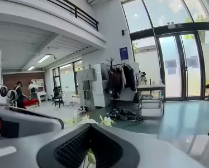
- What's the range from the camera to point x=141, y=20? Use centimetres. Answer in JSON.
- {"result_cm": 279.5}
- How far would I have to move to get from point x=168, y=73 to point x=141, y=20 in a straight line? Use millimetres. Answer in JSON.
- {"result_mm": 2218}
